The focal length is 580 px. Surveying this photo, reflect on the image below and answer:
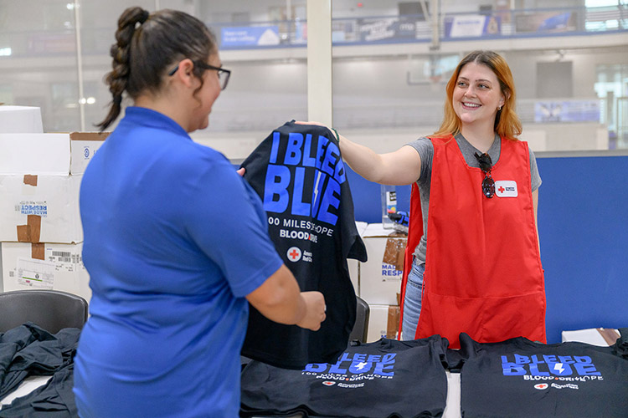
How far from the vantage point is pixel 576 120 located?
393 cm

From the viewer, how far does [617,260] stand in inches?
143

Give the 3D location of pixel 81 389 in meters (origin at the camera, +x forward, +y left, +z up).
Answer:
(1.06, 0.43, -0.33)

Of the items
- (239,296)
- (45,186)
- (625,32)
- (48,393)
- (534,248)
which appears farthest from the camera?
(625,32)

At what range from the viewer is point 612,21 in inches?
152

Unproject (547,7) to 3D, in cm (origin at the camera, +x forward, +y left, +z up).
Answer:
(402, -162, 140)

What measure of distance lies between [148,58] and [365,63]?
11.1 feet

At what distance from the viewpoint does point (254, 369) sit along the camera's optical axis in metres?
1.72

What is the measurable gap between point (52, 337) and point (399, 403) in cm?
131

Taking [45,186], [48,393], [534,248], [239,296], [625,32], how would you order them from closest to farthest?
[239,296] → [48,393] → [534,248] → [45,186] → [625,32]

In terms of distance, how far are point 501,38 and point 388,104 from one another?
0.93 meters

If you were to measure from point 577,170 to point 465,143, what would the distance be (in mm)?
1943

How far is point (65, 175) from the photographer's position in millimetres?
3117

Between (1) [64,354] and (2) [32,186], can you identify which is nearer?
(1) [64,354]

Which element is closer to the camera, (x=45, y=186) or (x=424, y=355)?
(x=424, y=355)

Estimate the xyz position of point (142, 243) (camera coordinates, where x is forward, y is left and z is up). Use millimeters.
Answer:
(953, 283, -57)

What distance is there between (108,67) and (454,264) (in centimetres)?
364

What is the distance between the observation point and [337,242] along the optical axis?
162cm

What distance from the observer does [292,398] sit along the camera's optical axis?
1.56 meters

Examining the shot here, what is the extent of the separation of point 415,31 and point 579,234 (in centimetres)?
183

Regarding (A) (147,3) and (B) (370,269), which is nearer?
(B) (370,269)

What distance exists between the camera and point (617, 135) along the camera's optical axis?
12.5 ft

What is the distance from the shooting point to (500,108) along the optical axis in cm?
209
